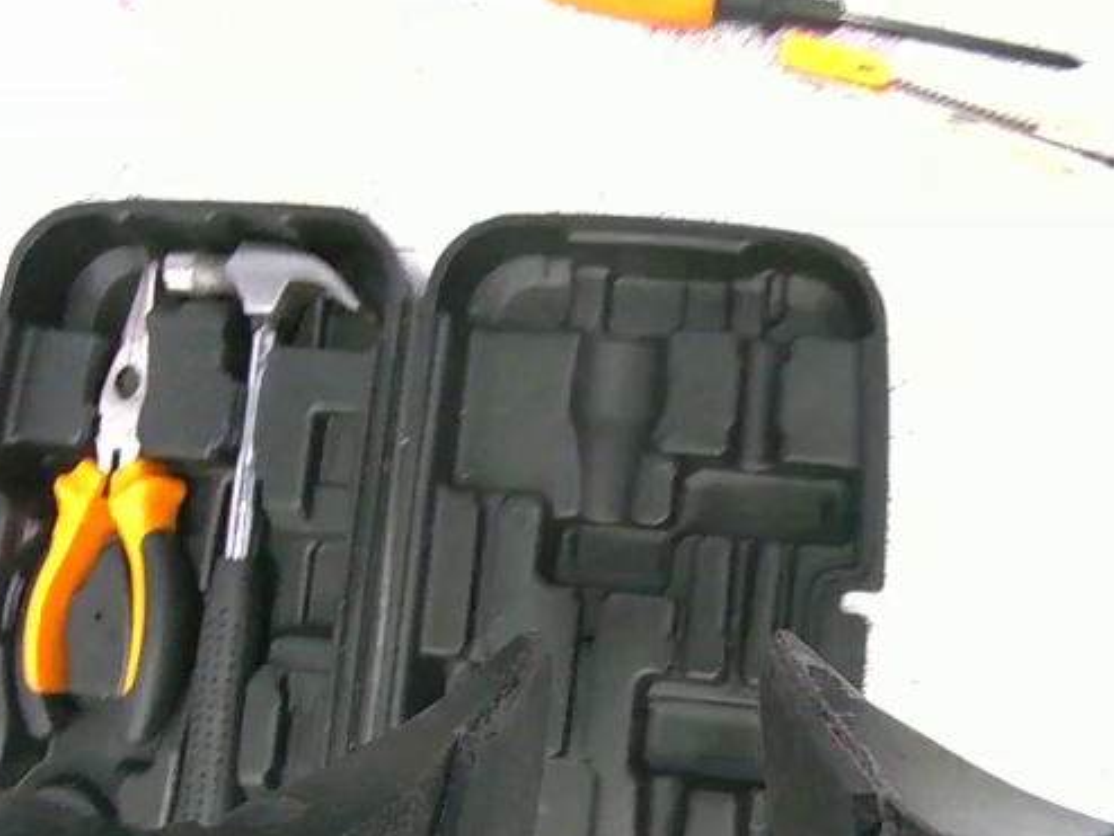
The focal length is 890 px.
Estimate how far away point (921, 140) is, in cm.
29.4
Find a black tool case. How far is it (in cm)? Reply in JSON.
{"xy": [607, 445], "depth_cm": 28.2}
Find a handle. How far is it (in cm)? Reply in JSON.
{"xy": [86, 523], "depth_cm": 29.1}
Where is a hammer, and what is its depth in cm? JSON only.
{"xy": [276, 280], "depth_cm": 29.0}
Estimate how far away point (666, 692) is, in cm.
26.7
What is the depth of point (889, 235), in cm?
29.3
